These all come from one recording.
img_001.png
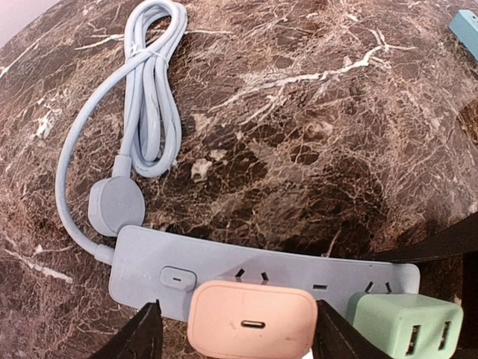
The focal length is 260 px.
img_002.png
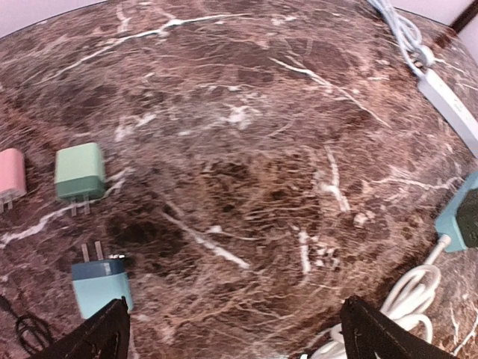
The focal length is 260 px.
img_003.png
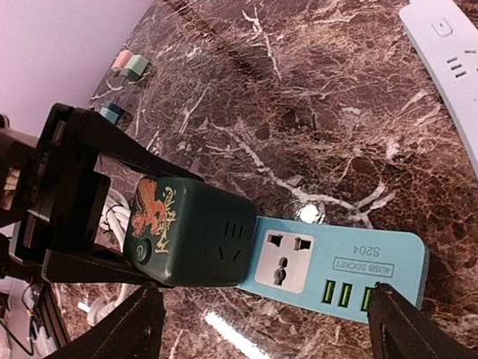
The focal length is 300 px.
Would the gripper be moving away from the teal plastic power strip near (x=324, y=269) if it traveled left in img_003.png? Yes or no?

Yes

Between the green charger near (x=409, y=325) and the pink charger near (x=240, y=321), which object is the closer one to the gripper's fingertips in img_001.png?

pink charger

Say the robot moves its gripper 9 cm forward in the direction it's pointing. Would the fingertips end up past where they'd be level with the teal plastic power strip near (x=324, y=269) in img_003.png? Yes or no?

Yes

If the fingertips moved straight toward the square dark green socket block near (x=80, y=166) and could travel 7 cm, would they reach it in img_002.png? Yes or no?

No

